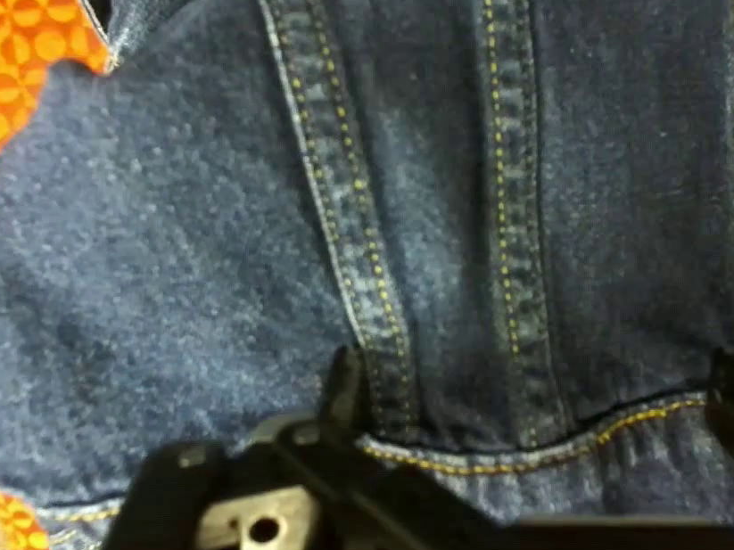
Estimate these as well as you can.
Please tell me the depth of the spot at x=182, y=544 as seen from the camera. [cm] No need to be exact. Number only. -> 9
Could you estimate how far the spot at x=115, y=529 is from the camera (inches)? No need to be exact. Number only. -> 4
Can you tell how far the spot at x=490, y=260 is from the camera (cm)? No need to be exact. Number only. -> 14
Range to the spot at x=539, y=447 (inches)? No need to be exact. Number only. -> 6
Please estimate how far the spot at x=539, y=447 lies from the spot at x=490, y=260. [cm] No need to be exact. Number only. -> 4
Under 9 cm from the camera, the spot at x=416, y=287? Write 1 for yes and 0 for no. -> 0
